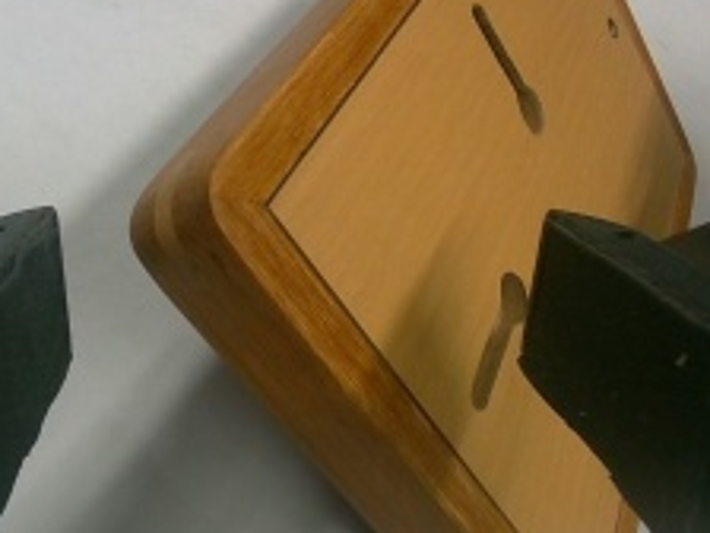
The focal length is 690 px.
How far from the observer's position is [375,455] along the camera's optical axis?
0.322ft

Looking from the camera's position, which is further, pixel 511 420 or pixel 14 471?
pixel 511 420

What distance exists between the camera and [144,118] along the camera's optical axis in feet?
0.538

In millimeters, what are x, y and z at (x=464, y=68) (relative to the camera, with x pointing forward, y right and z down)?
(142, 21, -39)

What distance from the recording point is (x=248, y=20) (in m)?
0.200

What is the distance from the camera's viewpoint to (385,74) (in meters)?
0.115

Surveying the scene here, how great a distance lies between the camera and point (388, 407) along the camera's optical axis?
0.318 feet

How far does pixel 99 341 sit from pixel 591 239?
0.091m

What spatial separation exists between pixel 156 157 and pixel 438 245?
78 mm

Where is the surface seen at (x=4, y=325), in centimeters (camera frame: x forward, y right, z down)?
(7.6, -4.1, 0.7)

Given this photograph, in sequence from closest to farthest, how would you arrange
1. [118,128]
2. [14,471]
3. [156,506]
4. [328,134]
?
[14,471] < [328,134] < [156,506] < [118,128]

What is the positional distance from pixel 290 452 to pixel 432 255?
5.4 cm

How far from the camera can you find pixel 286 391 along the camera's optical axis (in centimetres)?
9.5

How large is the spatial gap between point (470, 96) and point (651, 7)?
0.773 ft

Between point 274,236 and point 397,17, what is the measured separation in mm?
57

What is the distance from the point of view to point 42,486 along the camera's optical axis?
0.113 m

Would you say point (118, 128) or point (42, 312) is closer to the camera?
point (42, 312)

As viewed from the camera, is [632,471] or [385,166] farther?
[385,166]

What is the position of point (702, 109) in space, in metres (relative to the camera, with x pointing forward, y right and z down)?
(0.302, 0.138, -0.063)

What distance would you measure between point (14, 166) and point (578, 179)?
136mm

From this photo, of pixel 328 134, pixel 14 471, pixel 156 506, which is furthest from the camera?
pixel 156 506

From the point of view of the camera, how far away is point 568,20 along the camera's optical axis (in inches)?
7.90

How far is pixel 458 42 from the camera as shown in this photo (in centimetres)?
14.3
